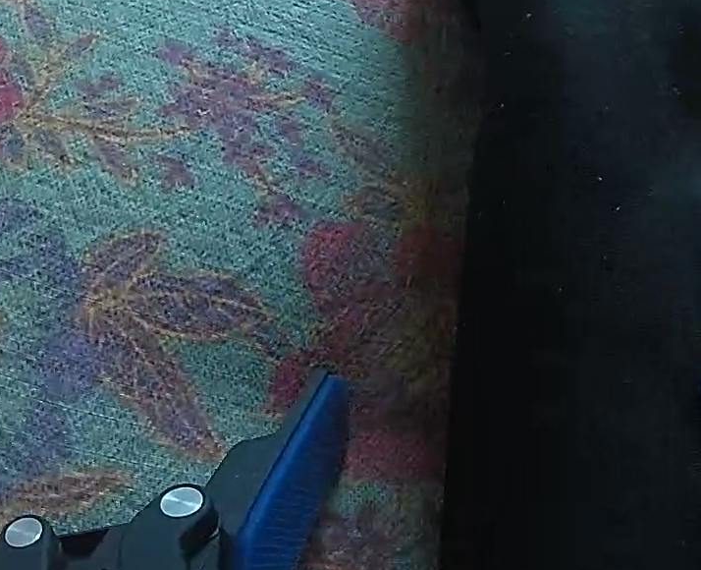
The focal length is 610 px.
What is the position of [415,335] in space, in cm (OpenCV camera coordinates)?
(1.4, 1.1, 12.6)

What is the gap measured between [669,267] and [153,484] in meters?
0.102

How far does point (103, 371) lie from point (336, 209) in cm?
6.1

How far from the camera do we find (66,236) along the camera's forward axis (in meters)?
0.104

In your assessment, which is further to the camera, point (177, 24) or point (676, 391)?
point (177, 24)

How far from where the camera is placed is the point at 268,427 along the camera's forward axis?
0.350ft

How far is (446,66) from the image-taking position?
16.3 cm

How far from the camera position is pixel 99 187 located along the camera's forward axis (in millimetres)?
110

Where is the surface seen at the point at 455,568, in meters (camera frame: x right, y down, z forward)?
(0.016, 0.052, 0.100)

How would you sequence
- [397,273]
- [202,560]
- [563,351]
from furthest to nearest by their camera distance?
[397,273] → [563,351] → [202,560]

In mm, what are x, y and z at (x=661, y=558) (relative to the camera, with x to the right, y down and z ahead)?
(50, 49, 86)

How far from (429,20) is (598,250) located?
104 millimetres

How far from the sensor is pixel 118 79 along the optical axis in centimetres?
11.9

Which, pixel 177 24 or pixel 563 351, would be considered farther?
pixel 177 24

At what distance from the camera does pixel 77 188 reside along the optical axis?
0.353 ft

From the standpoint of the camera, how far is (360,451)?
0.112 m

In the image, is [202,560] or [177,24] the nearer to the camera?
[202,560]

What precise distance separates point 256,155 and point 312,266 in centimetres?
2.7

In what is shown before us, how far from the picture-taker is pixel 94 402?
3.76 inches

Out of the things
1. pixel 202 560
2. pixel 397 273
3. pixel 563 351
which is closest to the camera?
pixel 202 560

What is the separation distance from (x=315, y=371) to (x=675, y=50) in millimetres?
118

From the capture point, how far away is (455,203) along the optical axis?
0.476ft

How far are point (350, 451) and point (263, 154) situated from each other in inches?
2.51
